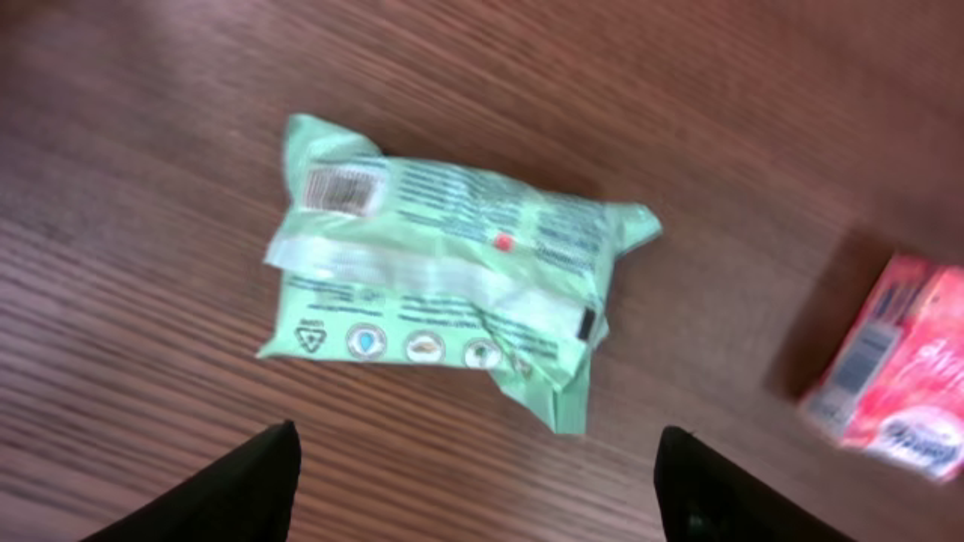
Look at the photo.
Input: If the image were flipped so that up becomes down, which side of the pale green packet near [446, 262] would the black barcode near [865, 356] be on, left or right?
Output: Right.
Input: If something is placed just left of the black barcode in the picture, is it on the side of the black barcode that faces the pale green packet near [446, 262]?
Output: Yes.
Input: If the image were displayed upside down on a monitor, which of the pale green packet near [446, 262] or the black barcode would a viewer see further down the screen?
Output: The pale green packet.
